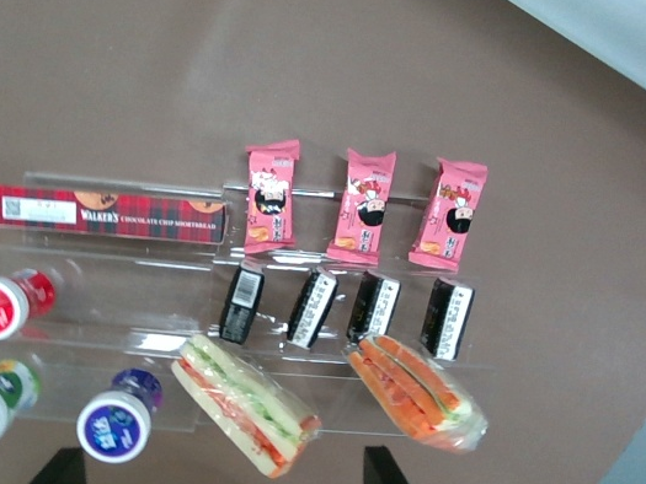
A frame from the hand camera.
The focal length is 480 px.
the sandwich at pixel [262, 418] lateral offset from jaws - 1.2 cm right.
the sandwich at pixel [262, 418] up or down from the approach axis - Down.
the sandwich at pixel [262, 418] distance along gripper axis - 20.5 cm.
